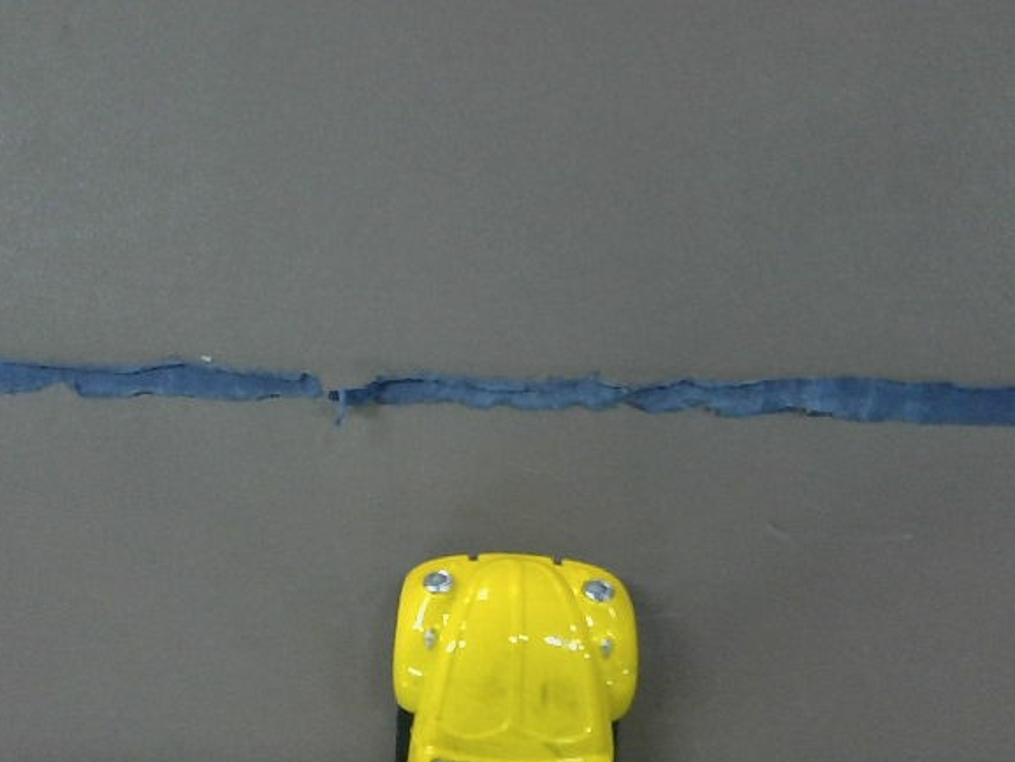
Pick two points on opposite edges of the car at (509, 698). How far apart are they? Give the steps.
Actual span ~ 4.3 cm
Edge pixels: (396, 698), (632, 698)
Span in pixels = 632 - 396 = 236 px
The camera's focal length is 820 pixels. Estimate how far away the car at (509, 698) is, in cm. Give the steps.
Distance = focal length * actual span / span in pixels = 820 * 4.3 / 236 = 14.9 cm
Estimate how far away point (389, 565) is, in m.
0.181
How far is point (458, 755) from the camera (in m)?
0.139
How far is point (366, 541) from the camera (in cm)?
18.1
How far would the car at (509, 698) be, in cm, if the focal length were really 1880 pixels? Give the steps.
Distance = focal length * actual span / span in pixels = 1880 * 4.3 / 236 = 34.3 cm
